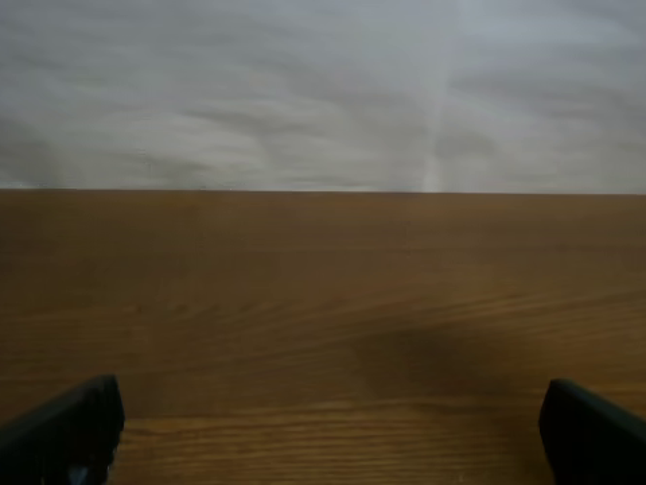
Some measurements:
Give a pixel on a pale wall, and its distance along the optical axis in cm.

x=310, y=81, 57.7 cm

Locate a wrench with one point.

Not in frame

